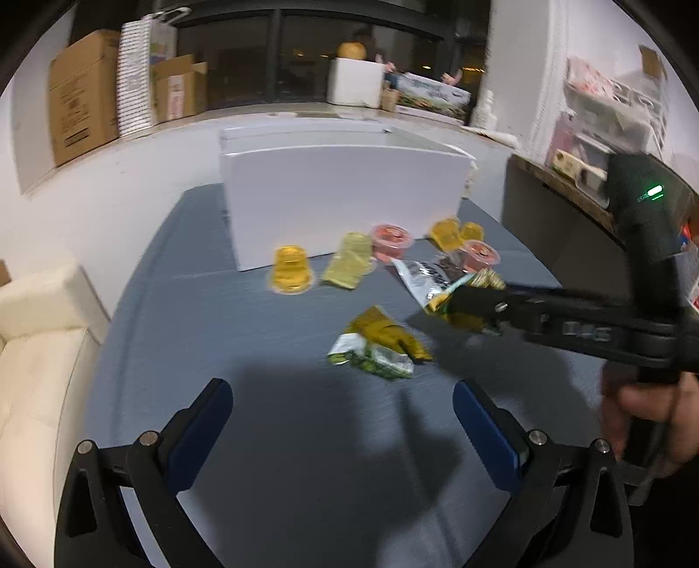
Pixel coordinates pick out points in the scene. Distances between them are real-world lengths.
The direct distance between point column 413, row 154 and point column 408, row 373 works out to 21 cm.
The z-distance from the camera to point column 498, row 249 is 35 cm.
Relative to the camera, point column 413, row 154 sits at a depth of 24 cm.
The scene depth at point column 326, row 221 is 26 cm.
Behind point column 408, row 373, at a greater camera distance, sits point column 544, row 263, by 84 cm.
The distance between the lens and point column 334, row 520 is 11 cm.
